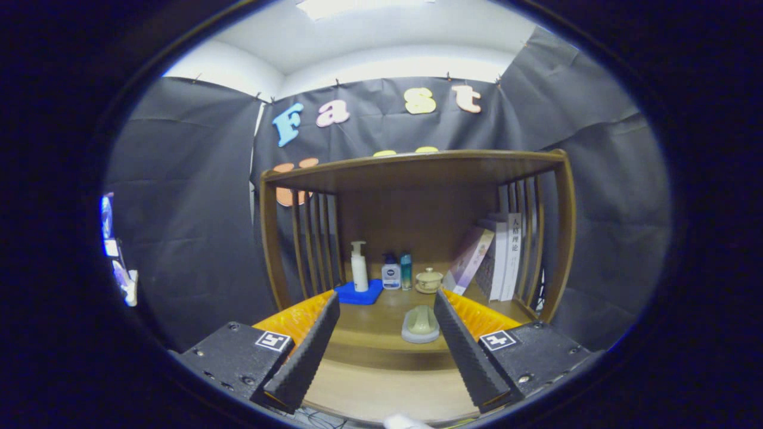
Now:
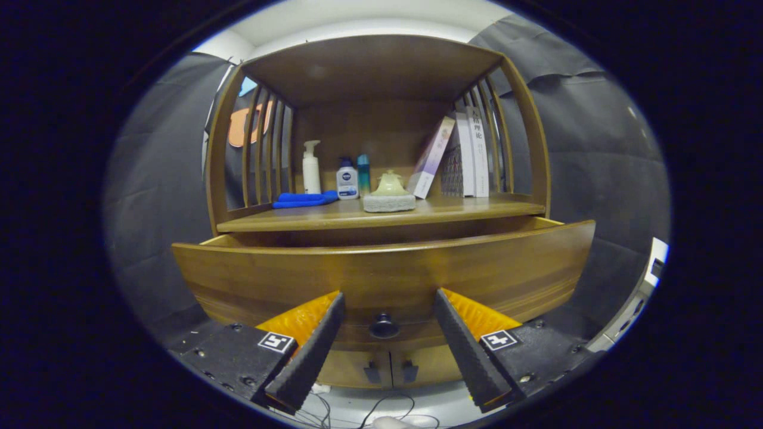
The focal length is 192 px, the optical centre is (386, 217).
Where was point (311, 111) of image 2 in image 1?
[353, 197]
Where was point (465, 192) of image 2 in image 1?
[491, 297]
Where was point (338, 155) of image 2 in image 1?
[383, 251]
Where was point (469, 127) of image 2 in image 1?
[507, 240]
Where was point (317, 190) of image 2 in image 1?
[365, 286]
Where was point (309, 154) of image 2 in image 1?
[356, 253]
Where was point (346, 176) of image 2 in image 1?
[390, 272]
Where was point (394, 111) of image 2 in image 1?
[437, 203]
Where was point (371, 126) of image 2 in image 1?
[414, 220]
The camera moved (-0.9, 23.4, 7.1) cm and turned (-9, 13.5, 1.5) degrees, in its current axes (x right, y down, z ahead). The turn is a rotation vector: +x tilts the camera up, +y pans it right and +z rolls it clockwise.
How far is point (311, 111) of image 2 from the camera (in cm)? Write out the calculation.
Same point in image 1: (353, 197)
Lens distortion: too large to triangulate
Depth ≈ 49.5 cm
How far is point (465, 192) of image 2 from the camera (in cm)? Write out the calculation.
Same point in image 1: (491, 297)
Lens distortion: too large to triangulate
Depth ≈ 41.5 cm
